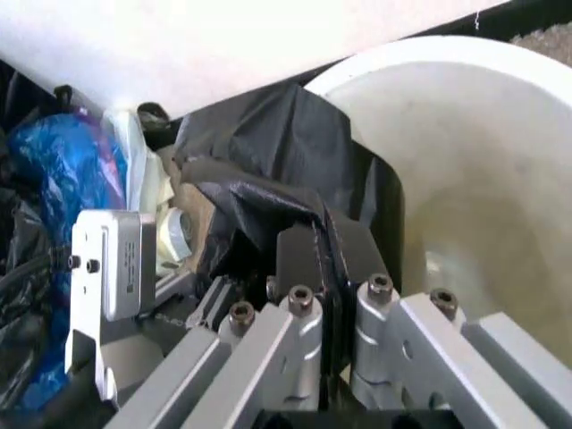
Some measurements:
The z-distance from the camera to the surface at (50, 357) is 53.0 centimetres.
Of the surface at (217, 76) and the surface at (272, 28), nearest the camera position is the surface at (272, 28).
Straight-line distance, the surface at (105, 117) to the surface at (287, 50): 41.3 centimetres.
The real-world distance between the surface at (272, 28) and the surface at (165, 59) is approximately 20.5 centimetres.
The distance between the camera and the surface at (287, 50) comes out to 48.5 centimetres.
